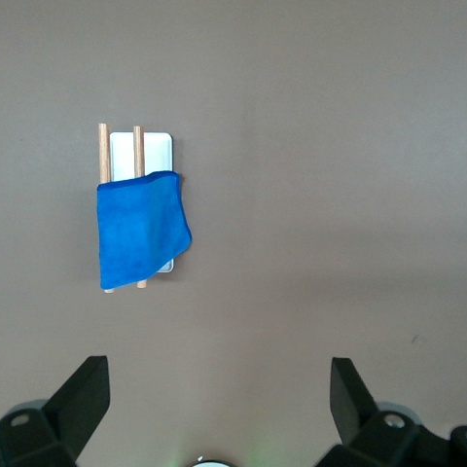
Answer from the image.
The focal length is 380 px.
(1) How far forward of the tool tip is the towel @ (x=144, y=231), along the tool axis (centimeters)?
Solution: 40.4 cm.
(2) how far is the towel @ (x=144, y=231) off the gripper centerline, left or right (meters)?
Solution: 0.138 m to the left or so.
